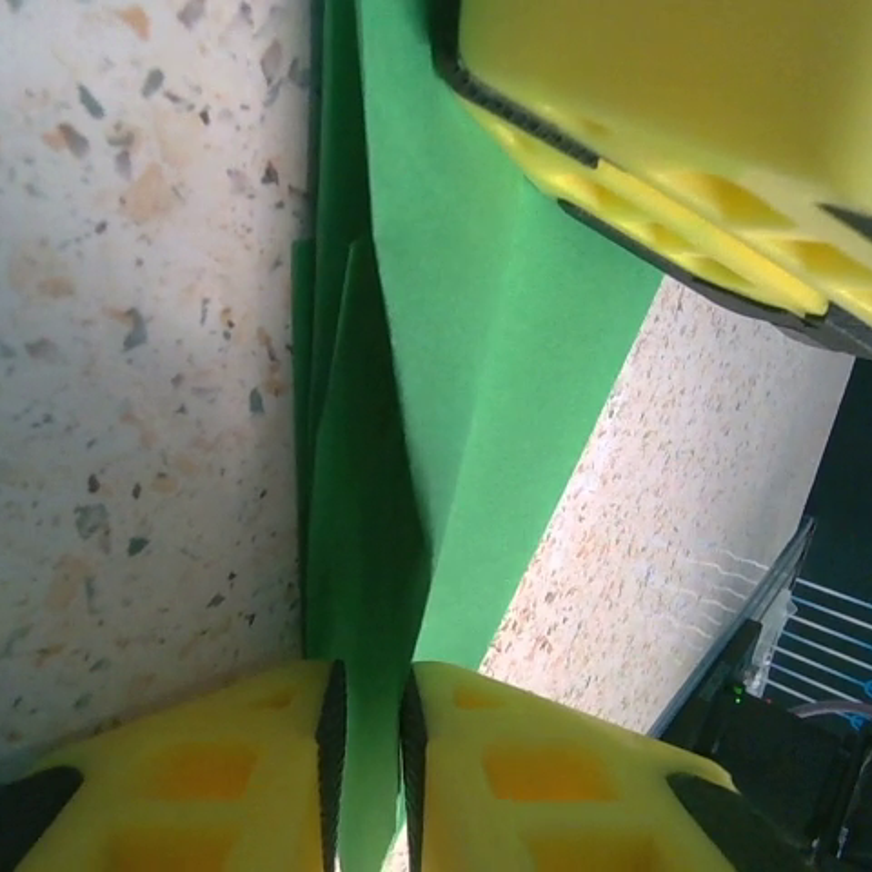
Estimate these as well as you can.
**what's the side-to-side gap from the fingers to the green sheet at x=469, y=336
Give it in inches. Tell me briefly.**
From here, 0.5 in right.

**Which vertical way does the arm shift, in its camera's picture, to aim straight at the green sheet at x=469, y=336? Tell me briefly.**
It's up.

**How far in front of the tool tip does the green sheet at x=469, y=336 sit along the gripper's axis, ignoring sideways offset, in inches? Tell me briefly.**
1.0 in along the approach axis.

